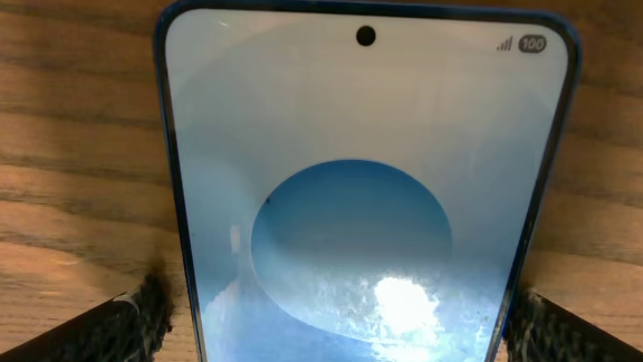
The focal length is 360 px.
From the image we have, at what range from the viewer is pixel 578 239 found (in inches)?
3.31

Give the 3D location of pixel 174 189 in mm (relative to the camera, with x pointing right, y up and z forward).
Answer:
(-31, -2, 78)

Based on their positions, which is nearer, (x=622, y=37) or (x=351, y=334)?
(x=622, y=37)

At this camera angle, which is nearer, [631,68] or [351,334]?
[631,68]

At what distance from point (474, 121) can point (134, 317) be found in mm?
89

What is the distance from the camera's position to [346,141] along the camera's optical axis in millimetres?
71

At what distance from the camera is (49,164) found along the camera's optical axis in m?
0.083

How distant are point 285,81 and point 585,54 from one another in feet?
0.193

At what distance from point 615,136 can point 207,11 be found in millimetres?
86

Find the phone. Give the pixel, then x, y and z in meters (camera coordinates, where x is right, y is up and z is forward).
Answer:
(362,171), at (0.008, 0.002, 0.074)

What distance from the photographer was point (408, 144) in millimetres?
71

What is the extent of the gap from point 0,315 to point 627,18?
0.164 metres

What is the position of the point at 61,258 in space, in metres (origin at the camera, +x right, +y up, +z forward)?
(-0.065, -0.020, 0.093)

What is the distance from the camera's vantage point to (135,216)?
87 millimetres

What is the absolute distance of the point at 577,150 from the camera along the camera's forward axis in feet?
0.248

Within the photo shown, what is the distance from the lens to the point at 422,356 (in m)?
0.091

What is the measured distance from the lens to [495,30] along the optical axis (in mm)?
64
